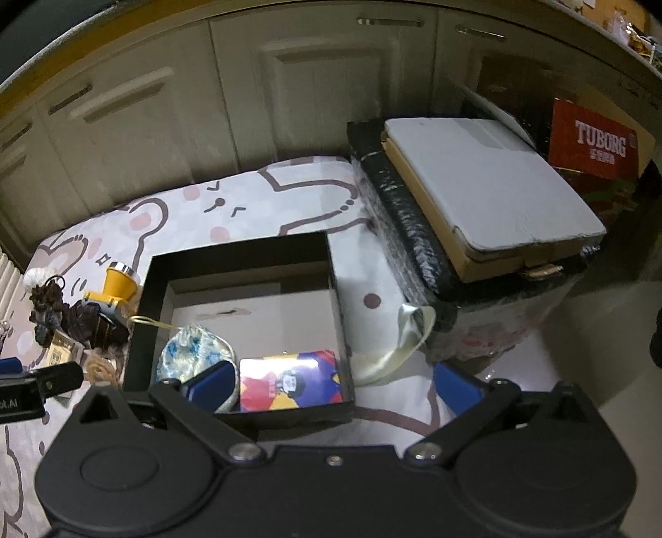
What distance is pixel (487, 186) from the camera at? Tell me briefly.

Looking through the camera, pixel (487, 186) is about 10.5 inches away.

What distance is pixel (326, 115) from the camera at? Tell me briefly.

Looking through the camera, pixel (326, 115) is about 17.9 inches away.

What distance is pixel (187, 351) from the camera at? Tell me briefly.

Looking through the camera, pixel (187, 351) is about 10.5 inches away.

